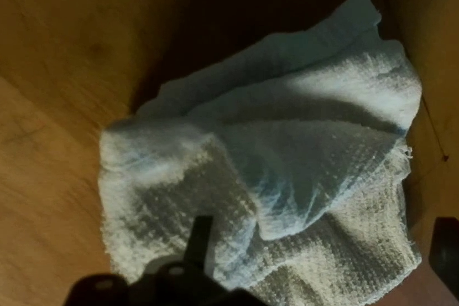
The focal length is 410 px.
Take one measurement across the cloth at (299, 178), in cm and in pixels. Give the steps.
Actual span ≈ 15.9 cm
Opposite edges: (112, 264), (408, 128)
Span in pixels = √((408 - 112)² + (264 - 128)²) = 326 px
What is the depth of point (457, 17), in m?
0.221
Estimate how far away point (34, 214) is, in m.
0.178
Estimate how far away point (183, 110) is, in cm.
15.6
